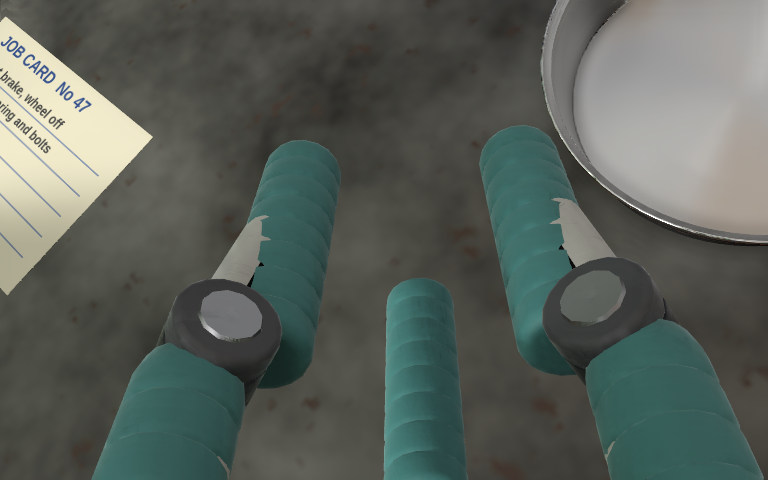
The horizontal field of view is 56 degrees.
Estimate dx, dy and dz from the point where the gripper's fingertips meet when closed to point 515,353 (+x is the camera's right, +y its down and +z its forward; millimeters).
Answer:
(46, 42, 154)

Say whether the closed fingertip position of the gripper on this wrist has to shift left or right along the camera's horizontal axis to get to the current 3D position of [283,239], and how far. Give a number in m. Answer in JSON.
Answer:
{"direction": "left", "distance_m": 0.020}

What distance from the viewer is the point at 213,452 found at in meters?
0.077

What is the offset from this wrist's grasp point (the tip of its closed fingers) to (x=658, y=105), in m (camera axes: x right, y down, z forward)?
(0.106, -0.057, 0.164)

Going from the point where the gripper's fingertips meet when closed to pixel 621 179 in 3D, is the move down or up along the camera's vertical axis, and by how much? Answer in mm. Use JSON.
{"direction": "up", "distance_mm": 26}

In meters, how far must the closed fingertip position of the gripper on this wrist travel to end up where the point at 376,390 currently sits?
0.173

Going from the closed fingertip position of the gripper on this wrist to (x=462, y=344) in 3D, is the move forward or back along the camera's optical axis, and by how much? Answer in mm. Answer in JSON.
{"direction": "forward", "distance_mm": 160}

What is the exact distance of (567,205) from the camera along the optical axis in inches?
4.22

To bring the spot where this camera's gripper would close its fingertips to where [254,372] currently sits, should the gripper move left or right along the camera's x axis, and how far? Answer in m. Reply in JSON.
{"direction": "left", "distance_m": 0.021}

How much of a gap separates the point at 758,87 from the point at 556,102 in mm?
83

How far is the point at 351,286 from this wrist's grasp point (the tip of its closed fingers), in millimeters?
184

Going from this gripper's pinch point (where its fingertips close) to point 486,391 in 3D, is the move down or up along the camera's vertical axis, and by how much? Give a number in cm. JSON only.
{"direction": "down", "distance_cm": 5.7}

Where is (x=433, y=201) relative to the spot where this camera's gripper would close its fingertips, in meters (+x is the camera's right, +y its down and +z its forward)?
(0.016, -0.019, 0.187)

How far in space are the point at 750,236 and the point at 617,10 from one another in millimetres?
126

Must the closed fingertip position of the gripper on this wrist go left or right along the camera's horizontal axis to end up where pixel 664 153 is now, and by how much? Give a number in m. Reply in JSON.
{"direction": "right", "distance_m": 0.105}

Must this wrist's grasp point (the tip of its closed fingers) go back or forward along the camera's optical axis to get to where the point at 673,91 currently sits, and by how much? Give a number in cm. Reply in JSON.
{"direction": "forward", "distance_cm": 16.4}

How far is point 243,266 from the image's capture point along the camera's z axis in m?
0.100

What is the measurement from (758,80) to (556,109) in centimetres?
8.5

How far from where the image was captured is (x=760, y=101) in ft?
0.930

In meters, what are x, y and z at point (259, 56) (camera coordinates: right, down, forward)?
(-0.064, -0.094, 0.372)
